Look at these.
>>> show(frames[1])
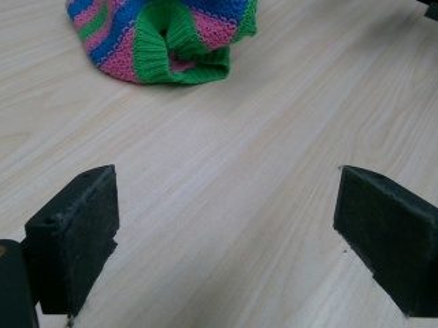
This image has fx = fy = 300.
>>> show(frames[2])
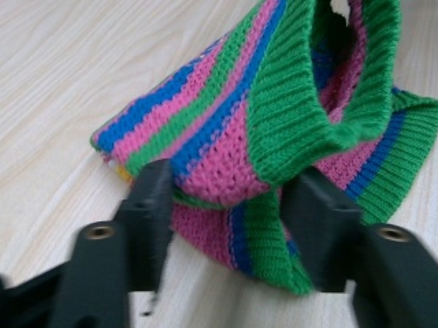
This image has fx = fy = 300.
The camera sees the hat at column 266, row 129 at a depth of 3.4 in.
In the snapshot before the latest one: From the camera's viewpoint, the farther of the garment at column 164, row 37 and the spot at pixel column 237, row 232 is the garment at column 164, row 37.
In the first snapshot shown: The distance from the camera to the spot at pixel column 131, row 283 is 5.1 in.
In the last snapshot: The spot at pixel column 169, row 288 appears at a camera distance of 4.9 in.
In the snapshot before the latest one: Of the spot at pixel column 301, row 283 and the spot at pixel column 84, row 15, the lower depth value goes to the spot at pixel column 301, row 283.
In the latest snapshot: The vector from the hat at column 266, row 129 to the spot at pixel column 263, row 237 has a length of 1.5 in.
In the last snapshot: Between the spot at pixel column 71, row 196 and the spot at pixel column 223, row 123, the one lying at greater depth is the spot at pixel column 71, row 196.
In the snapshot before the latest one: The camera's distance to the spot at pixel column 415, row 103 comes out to 10.0 in.
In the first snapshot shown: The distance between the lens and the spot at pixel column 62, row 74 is 7.9 in.
